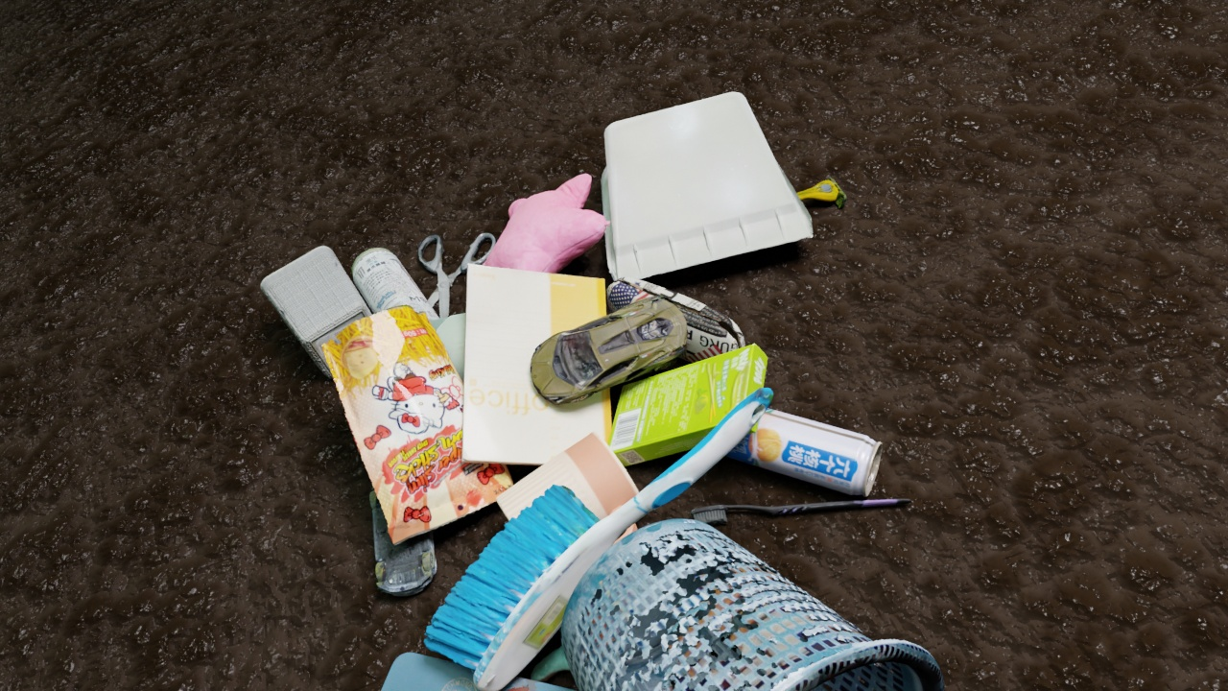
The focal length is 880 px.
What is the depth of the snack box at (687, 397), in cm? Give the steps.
Endpoints: (612, 432), (764, 382)
Physical size ≈ 14.7 cm
Apparent size = √((764 − 612)² + (432 − 382)²) = 160 px
Distance = focal length × physical size / apparent size = 880 × 14.7 / 160 = 80.8 cm
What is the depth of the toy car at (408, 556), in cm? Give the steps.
Endpoints: (374, 493), (382, 591)
Physical size ≈ 9.2 cm
Apparent size = √((382 − 374)² + (591 − 493)²) = 98 px
Distance = focal length × physical size / apparent size = 880 × 9.2 / 98 = 82.6 cm
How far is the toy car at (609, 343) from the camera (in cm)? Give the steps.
Endpoints: (532, 383), (685, 320)
Physical size ≈ 15.8 cm
Apparent size = √((685 − 532)² + (383 − 320)²) = 165 px
Distance = focal length × physical size / apparent size = 880 × 15.8 / 165 = 84.3 cm
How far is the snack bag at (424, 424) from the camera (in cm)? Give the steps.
Endpoints: (375, 313), (455, 520)
Physical size ≈ 20.8 cm
Apparent size = √((455 − 375)² + (520 − 313)²) = 222 px
Distance = focal length × physical size / apparent size = 880 × 20.8 / 222 = 82.5 cm
